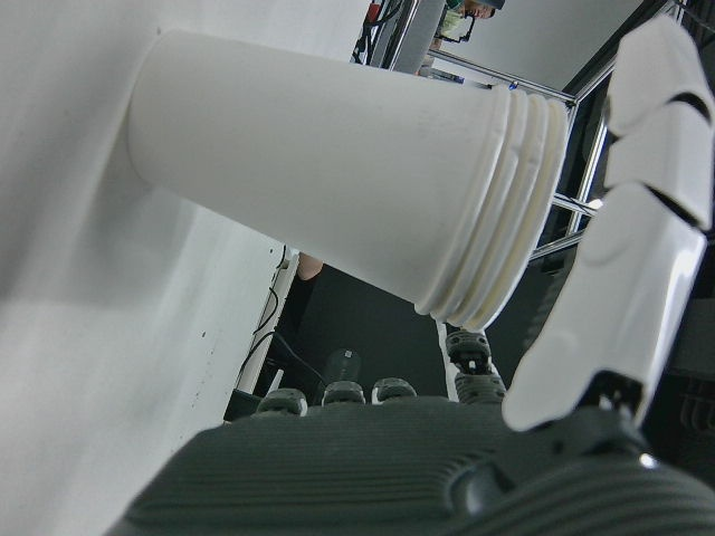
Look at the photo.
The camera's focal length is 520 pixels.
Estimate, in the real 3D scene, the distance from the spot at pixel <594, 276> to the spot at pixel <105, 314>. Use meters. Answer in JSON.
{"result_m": 0.162}
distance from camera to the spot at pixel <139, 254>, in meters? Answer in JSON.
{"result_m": 0.192}
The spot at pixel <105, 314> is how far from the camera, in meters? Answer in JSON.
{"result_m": 0.182}
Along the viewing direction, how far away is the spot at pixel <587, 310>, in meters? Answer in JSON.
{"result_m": 0.079}
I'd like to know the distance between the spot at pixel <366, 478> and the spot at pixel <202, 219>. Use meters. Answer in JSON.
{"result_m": 0.195}
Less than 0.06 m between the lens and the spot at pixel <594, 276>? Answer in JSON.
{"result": false}
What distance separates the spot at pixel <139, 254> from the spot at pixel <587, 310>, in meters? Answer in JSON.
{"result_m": 0.163}
